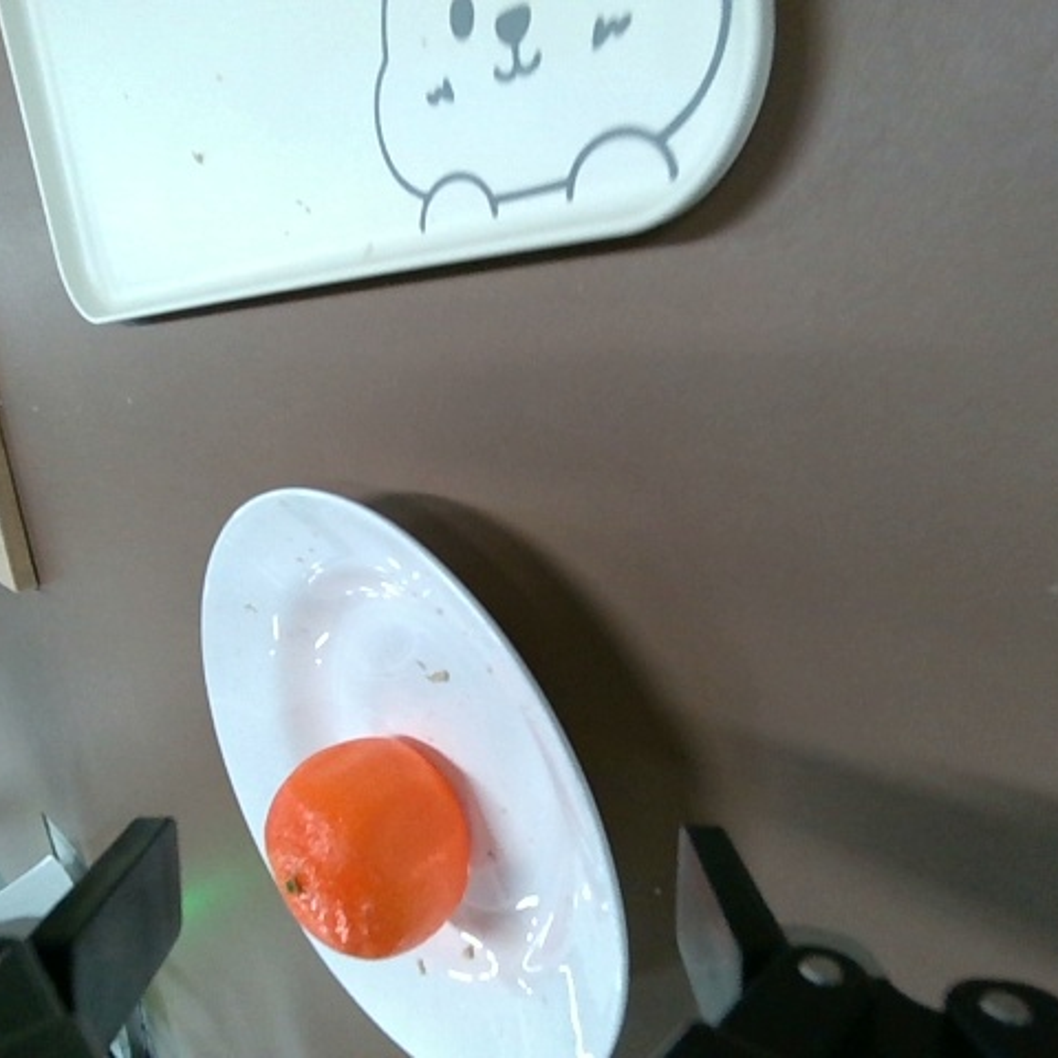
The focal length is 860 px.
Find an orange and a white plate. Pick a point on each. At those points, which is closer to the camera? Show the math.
Orange: pixel (366, 825), depth ≈ 27.8 cm
White plate: pixel (342, 638), depth ≈ 32.9 cm
Comparison: 27.8 < 32.9
Closer: orange
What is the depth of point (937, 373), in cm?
16.3
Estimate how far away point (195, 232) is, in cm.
33.7
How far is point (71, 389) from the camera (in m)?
0.489
